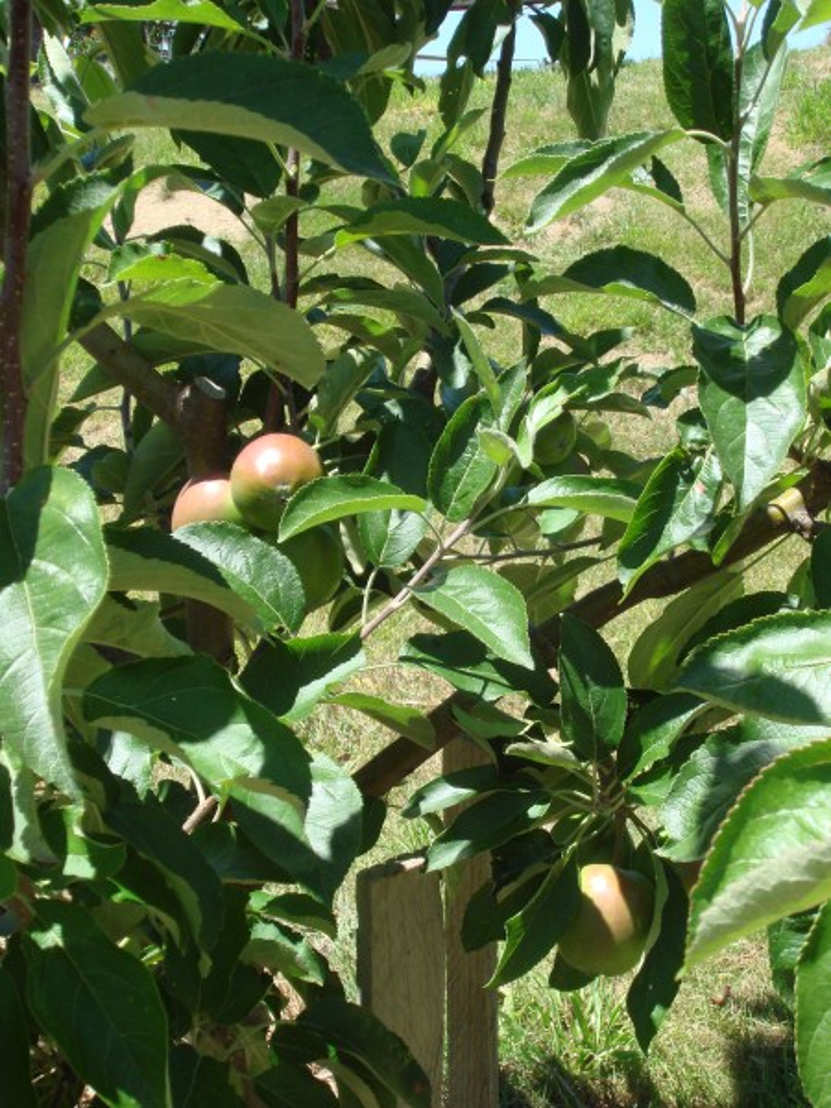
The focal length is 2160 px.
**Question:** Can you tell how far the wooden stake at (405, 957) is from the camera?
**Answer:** around 132 centimetres

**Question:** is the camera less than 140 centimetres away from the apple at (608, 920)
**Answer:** yes

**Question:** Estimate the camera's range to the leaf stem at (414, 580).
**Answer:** around 107 centimetres

